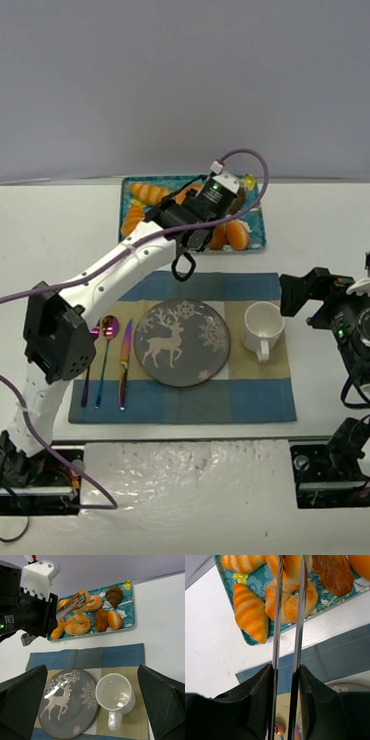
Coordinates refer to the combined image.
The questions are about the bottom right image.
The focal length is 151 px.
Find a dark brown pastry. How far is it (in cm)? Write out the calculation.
Pixel: (333, 572)
Edges: (319, 575), (353, 575)
Apparent size = 353 - 319 = 34 px
Actual size ~ 6.1 cm
Depth = focal length * actual size / apparent size = 151 * 6.1 / 34 = 27.1 cm
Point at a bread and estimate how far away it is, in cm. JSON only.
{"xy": [310, 593], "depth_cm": 28.2}
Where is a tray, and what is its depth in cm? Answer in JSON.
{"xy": [262, 576], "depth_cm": 34.5}
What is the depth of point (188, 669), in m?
0.482
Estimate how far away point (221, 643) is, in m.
0.418
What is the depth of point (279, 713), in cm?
36.3
